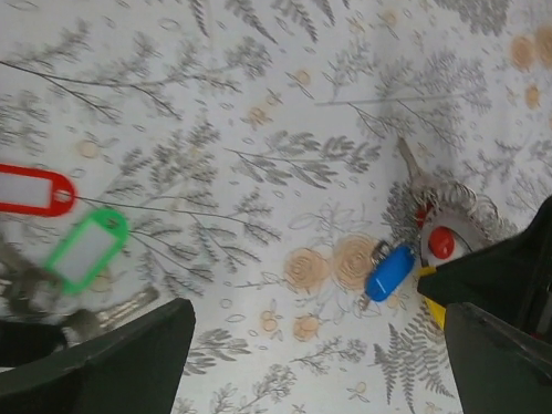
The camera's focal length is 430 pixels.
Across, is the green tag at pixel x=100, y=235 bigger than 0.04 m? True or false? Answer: False
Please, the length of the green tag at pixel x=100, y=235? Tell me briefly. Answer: 0.043 m.
